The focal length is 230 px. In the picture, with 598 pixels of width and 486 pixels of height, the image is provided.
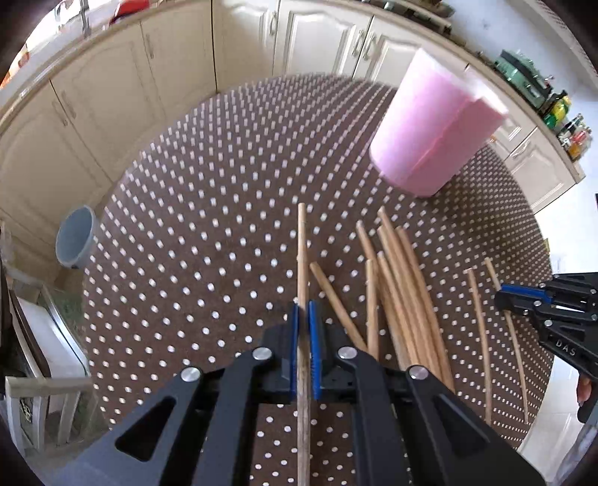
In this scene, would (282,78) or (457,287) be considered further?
(282,78)

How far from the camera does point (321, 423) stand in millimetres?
112

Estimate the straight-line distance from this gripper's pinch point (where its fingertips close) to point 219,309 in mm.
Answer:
50

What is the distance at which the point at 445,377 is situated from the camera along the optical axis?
12.4cm

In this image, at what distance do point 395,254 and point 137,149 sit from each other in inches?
47.99

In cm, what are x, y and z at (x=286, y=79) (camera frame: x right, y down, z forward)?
(-1.8, -22.0, 23.5)

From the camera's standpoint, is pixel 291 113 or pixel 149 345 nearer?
pixel 149 345

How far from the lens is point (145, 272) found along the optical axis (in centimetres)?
13.2

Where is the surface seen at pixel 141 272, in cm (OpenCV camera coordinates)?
(-11.2, 1.5, 13.3)

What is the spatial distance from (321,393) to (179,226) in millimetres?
139

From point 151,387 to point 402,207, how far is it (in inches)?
9.31

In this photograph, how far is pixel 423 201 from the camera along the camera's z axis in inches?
7.50

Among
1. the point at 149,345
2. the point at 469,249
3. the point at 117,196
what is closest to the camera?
the point at 149,345

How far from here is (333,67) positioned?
2.557 ft

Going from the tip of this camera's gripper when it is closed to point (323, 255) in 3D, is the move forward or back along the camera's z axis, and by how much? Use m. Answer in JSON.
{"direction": "forward", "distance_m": 0.029}

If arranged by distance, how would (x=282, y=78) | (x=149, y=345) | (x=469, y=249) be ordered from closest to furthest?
(x=149, y=345)
(x=469, y=249)
(x=282, y=78)

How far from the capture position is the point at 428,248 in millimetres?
173

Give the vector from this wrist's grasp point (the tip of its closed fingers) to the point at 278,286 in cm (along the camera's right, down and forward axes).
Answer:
(-1.4, -1.2, 1.5)

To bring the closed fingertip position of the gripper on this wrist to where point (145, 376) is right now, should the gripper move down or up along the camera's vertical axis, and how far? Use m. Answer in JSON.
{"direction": "down", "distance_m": 0.047}

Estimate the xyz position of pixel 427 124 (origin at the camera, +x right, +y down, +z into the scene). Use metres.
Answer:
(0.091, -0.091, 0.129)

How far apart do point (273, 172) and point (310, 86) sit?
6.12 inches

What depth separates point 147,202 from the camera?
5.84 inches

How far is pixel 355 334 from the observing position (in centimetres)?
13.4

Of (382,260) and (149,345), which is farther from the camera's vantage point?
(382,260)

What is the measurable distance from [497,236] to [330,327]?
0.792 ft

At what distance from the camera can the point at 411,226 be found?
178mm

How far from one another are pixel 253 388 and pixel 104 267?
0.490ft
